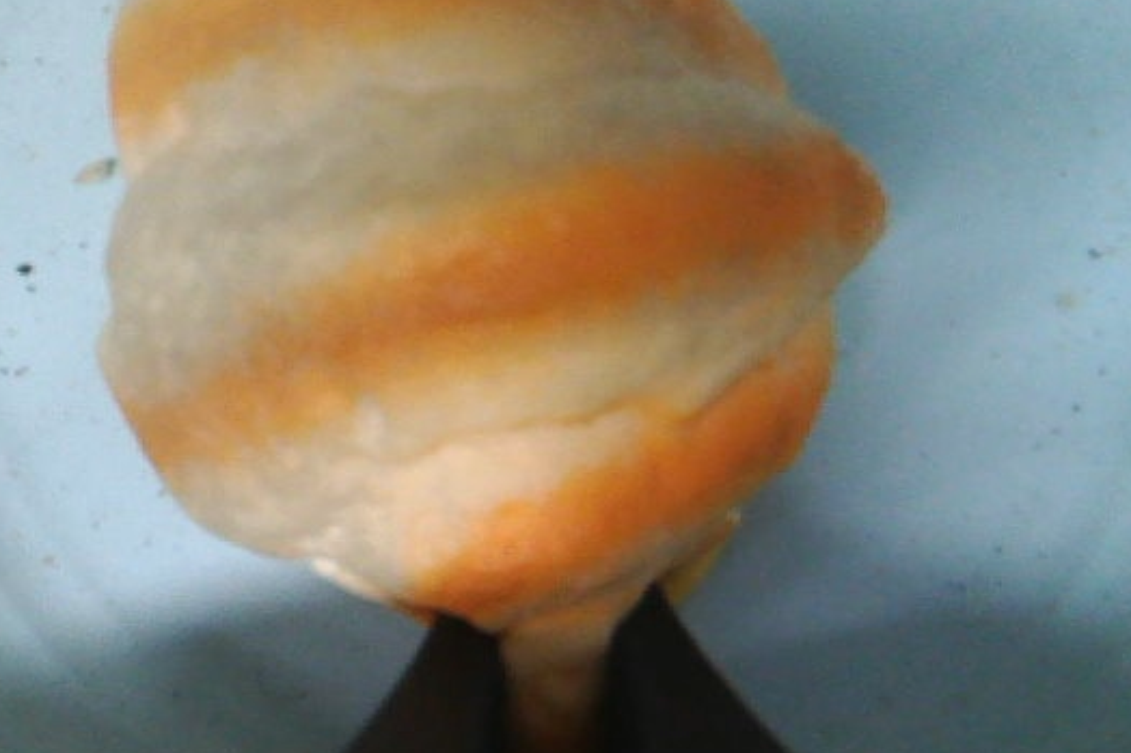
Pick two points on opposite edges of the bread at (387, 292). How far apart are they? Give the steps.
Real size ≈ 7.2 cm
Opposite edges: (110, 284), (826, 305)
Size in pixels = sqrt((826 - 110)^2 + (305 - 284)^2) = 716 px
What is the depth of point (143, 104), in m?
0.106
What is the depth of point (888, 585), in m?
0.133
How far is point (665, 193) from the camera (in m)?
0.092
